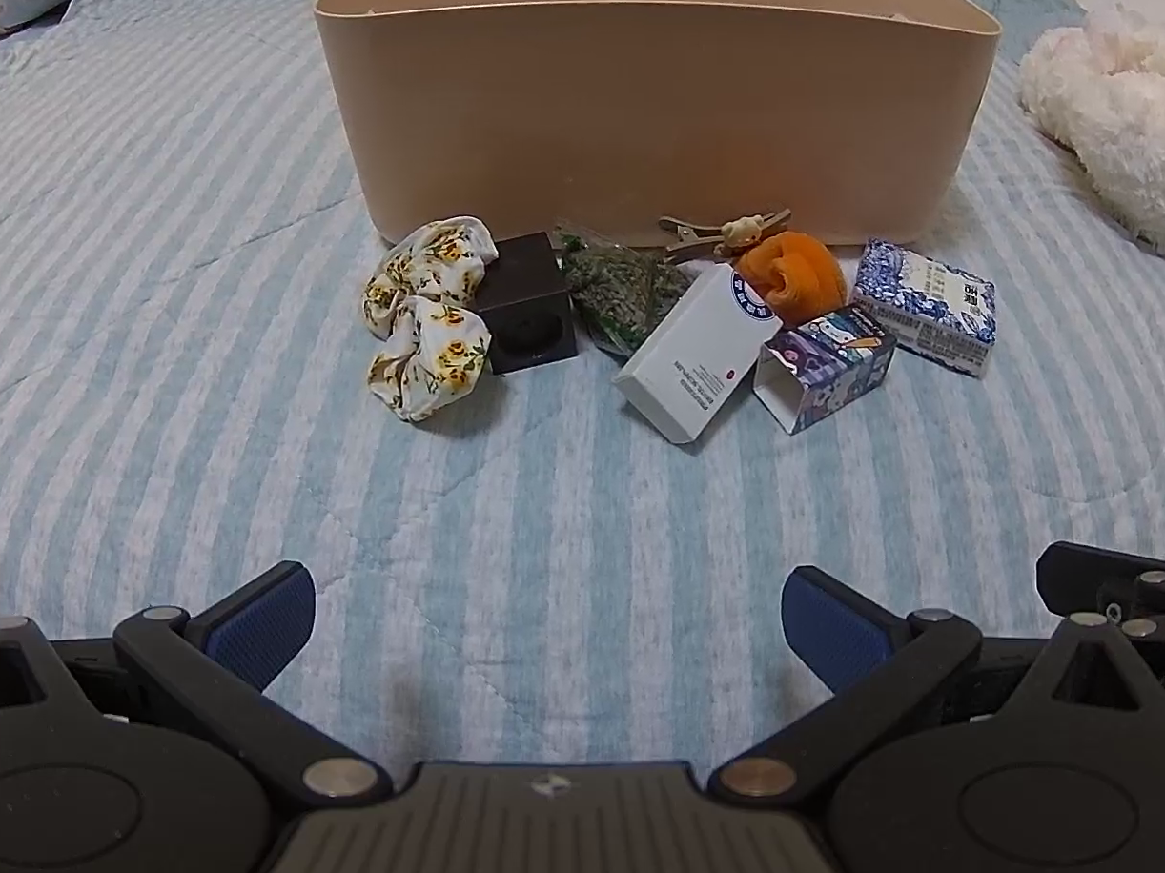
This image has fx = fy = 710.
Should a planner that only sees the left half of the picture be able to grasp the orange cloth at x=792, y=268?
No

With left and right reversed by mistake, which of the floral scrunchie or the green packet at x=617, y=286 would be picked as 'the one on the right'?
The floral scrunchie

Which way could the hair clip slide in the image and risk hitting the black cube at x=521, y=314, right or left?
Left

